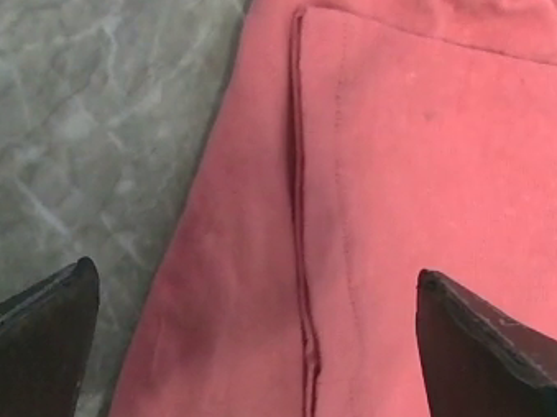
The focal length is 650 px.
1. The red cloth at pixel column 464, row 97 within 2 inches of the fingers' ends? (yes/no)
No.
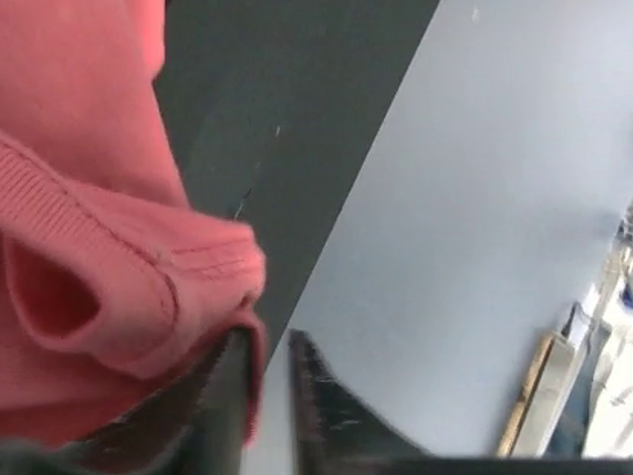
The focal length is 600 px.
2. The dusty-red shirt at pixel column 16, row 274 within 5.9 inches of the fingers' ends? (yes/no)
Yes.
